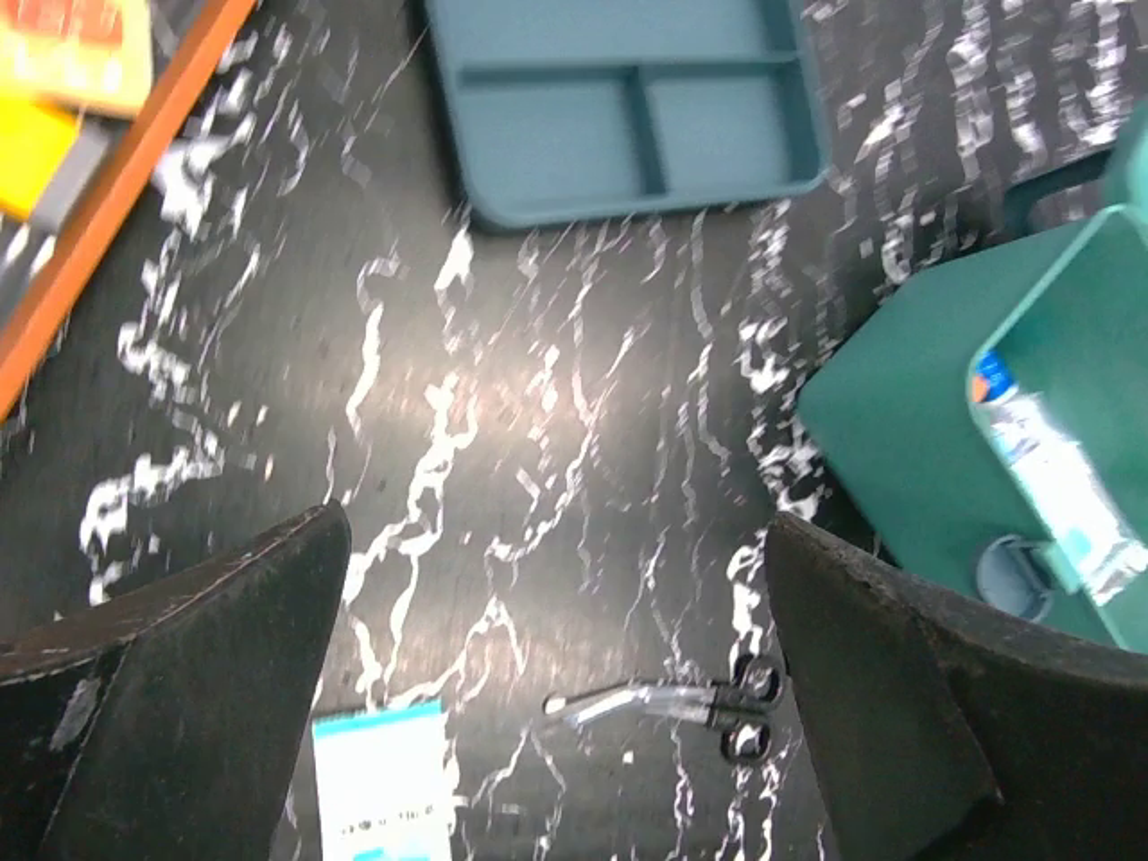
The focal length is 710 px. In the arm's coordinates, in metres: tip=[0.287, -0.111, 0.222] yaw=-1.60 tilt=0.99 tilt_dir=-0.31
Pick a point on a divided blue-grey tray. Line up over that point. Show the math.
Divided blue-grey tray: at (596, 108)
Spot straight below the gripper: (398, 499)
Offset right in the image ≈ 0.100 m
Offset up in the image ≈ 0.209 m
Image right, in the arm's axes = (cos(yaw), sin(yaw)) = (cos(-1.60), sin(-1.60)) = (-0.029, -1.000)
Image up, in the arm's axes = (-sin(yaw), cos(yaw)) = (1.000, -0.029)
Move = offset right · image right + offset up · image up = 0.100 · (-0.029, -1.000) + 0.209 · (1.000, -0.029) = (0.206, -0.106) m
Goal = tip + move = (0.287, -0.111) + (0.206, -0.106) = (0.493, -0.217) m
Distance to move = √(0.206² + (-0.106)²) = 0.232 m
Lined up already (within 0.02 m)? 0.232 ≥ 0.02, so no
